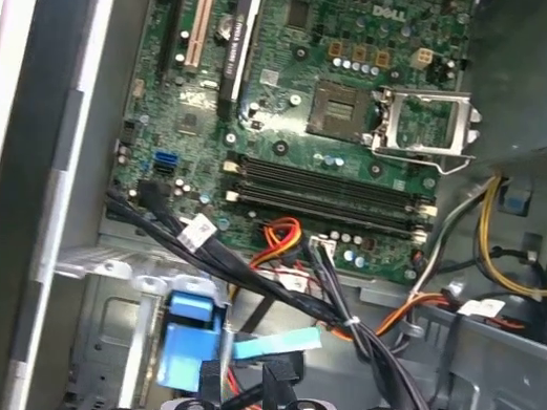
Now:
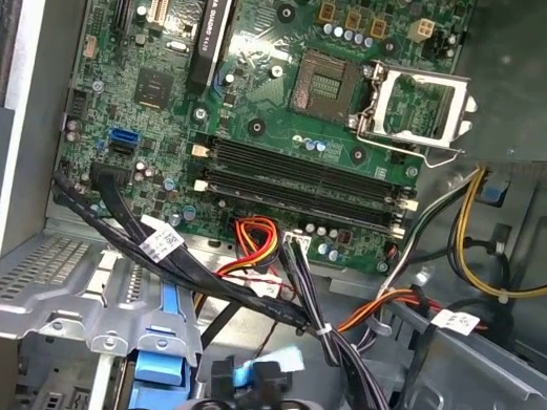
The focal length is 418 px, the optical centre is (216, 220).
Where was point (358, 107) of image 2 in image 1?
[371, 126]
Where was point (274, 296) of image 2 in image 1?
[302, 290]
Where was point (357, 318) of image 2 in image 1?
[389, 323]
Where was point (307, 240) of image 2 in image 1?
[331, 244]
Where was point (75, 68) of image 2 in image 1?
[126, 105]
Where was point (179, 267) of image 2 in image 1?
[212, 255]
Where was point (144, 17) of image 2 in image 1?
[182, 63]
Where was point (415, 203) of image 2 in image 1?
[434, 209]
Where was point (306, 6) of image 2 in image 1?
[317, 47]
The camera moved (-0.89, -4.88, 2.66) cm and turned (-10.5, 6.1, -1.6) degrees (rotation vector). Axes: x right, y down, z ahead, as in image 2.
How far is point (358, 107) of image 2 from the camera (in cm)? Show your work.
Match in image 1: (371, 126)
Lens distortion: small
Without the rotation = (371, 126) rotated by (10.5, -6.1, 1.6) degrees = (333, 50)
Disparity in y = 50 - 107 = -57 px
Pixels from centre = 50 - 220 = -170 px
Depth = (focal length × move down - pixels from centre × move ahead) / disparity = (418 × (-4.88) - (-170) × 2.66) / (-57) = (-2039.84 - (-452.2)) / (-57) = -1587.64 / (-57) = 27.9 cm
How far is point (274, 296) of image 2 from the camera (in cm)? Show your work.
Match in image 1: (302, 290)
Lens distortion: small
Without the rotation = (302, 290) rotated by (10.5, -6.1, 1.6) degrees = (255, 214)
Disparity in y = 214 - 296 = -82 px
Pixels from centre = 214 - 220 = -6 px
Depth = (focal length × move down - pixels from centre × move ahead) / disparity = (418 × (-4.88) - (-6) × 2.66) / (-82) = (-2039.84 - (-15.96)) / (-82) = -2023.88 / (-82) = 24.7 cm
